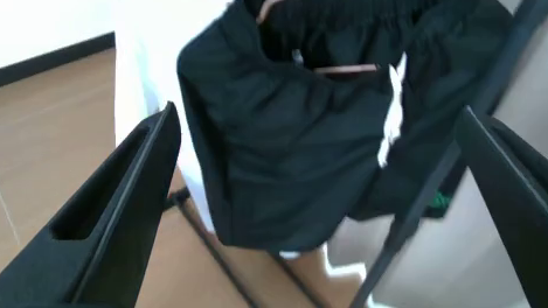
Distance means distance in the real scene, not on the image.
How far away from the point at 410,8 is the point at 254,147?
272mm

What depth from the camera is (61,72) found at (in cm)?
194.4

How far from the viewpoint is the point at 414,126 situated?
528mm

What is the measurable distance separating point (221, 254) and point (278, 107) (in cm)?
99.4

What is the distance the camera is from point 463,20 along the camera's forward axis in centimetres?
43.1

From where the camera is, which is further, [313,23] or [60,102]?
[60,102]

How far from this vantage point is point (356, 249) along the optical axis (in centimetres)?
125.3

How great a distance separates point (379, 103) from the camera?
0.493 metres

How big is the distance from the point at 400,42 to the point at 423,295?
0.832 m

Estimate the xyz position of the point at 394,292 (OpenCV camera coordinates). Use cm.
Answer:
(37.2, 42.6, 116.1)

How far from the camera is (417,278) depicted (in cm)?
103.7

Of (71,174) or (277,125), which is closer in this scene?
(277,125)

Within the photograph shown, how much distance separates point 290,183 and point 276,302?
806mm

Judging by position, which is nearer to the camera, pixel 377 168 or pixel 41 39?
pixel 377 168

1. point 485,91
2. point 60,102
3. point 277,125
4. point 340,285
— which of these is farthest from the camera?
point 60,102

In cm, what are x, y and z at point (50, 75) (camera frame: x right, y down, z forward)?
(-112.3, -40.0, 192.6)

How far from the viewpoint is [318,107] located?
483 mm

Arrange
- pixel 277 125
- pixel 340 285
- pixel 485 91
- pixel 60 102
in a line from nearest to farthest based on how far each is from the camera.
pixel 485 91, pixel 277 125, pixel 340 285, pixel 60 102

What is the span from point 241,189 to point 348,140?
189 mm

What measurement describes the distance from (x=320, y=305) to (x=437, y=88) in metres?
0.975

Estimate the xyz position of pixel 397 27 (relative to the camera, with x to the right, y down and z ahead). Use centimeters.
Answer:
(15.9, -16.3, 47.0)

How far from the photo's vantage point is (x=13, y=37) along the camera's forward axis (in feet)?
6.012

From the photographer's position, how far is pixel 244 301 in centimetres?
125.6
